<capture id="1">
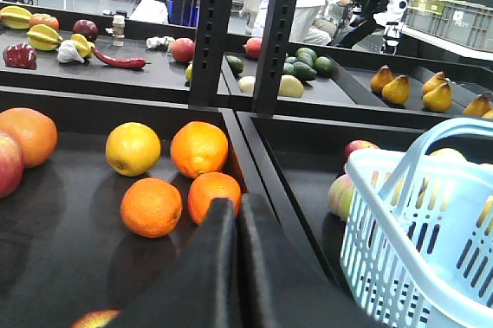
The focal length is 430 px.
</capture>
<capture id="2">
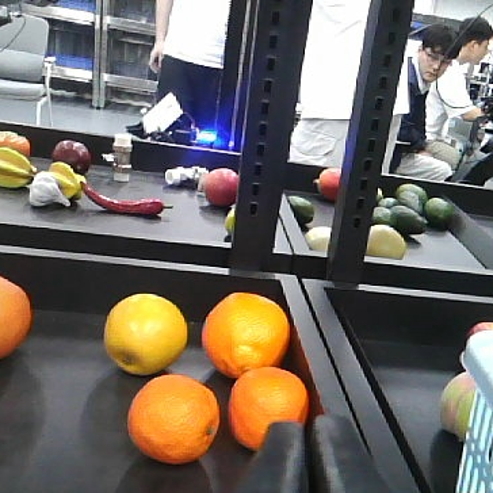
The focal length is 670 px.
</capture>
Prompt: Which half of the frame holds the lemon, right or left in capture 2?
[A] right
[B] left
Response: B

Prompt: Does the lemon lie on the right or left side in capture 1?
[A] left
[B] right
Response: A

